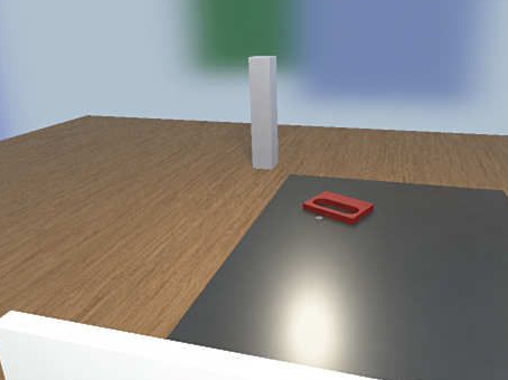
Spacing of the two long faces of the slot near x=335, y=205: 4.8 cm
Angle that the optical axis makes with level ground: 22 deg
